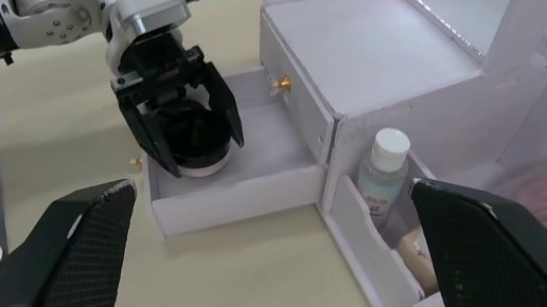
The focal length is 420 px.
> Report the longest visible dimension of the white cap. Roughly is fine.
28 mm
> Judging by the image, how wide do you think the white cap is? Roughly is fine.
20 mm
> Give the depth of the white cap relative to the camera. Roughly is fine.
267 mm
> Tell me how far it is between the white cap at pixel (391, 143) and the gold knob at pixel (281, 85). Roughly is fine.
111 mm
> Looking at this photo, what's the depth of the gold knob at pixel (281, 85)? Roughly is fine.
344 mm
